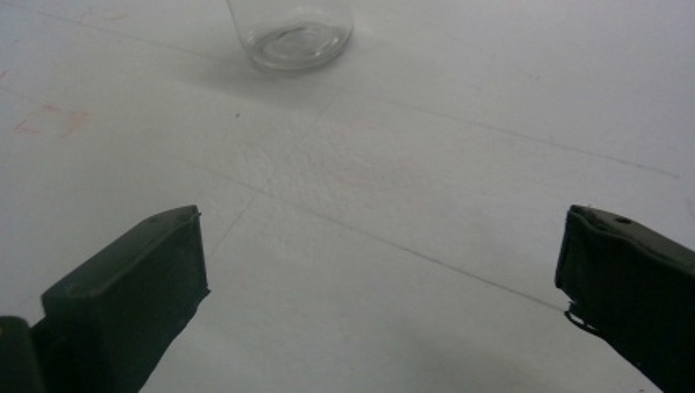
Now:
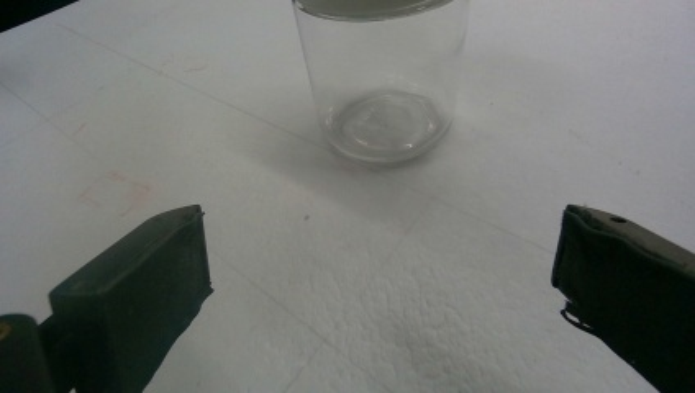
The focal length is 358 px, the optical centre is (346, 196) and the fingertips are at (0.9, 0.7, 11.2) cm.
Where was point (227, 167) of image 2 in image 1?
[160, 89]
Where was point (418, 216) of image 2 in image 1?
[329, 102]
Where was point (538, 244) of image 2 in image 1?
[422, 108]
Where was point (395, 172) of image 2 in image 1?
[310, 76]
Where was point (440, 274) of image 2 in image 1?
[348, 137]
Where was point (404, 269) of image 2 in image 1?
[320, 137]
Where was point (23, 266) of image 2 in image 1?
out of view
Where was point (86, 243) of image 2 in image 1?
[31, 161]
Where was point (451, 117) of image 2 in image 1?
[352, 32]
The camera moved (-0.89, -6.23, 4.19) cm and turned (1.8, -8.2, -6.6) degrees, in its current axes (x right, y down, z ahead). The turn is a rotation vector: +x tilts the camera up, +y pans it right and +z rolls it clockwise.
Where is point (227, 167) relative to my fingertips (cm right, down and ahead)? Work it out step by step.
Same point in image 1: (160, 89)
Lens distortion: small
Without the rotation = (160, 89) rotated by (-1.8, 8.2, 6.6) degrees = (234, 90)
Parallax in y = 90 - 167 = -77 px
Pixels from centre = 90 - 196 = -106 px
Depth = (focal length * move down - pixels from centre * move ahead) / parallax = (358 * (-6.23) - (-106) * 4.19) / (-77) = (-2230.34 - (-444.14)) / (-77) = -1786.2 / (-77) = 23.2 cm
Right of the camera = (x - centre x) * depth / focal length = (227 - 346) * 23.2 / 358 = -7.7 cm
Down from the camera = (y - centre y) * depth / focal length = (167 - 196) * 23.2 / 358 = -1.9 cm
Offset = (right, down, depth) - fingertips = (-7.7, -1.9, 23.2) - (0.9, 0.7, 11.2) = (-8.6, -2.6, 12.0) cm
Would closing now pinch that exact spot? no
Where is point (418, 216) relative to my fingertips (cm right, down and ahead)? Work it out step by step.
Same point in image 1: (329, 102)
Lens distortion: small
Without the rotation = (329, 102) rotated by (-1.8, 8.2, 6.6) degrees = (390, 115)
Parallax in y = 115 - 216 = -101 px
Pixels from centre = 115 - 196 = -81 px
Depth = (focal length * move down - pixels from centre * move ahead) / parallax = (358 * (-6.23) - (-81) * 4.19) / (-101) = (-2230.34 - (-339.39)) / (-101) = -1890.95 / (-101) = 18.7 cm
Right of the camera = (x - centre x) * depth / focal length = (418 - 346) * 18.7 / 358 = 3.8 cm
Down from the camera = (y - centre y) * depth / focal length = (216 - 196) * 18.7 / 358 = 1.0 cm
Offset = (right, down, depth) - fingertips = (3.8, 1.0, 18.7) - (0.9, 0.7, 11.2) = (2.9, 0.3, 7.5) cm
Would closing now pinch that exact spot? no
